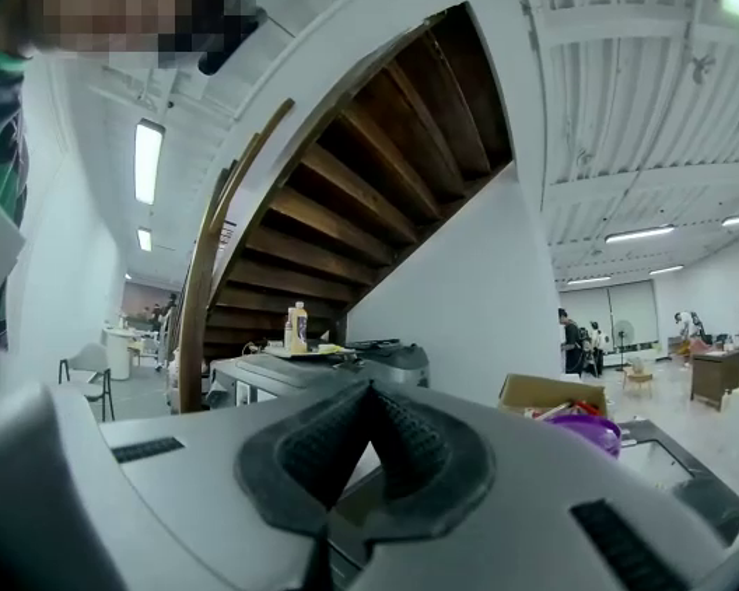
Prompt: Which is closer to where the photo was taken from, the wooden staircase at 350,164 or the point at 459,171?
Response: the wooden staircase at 350,164

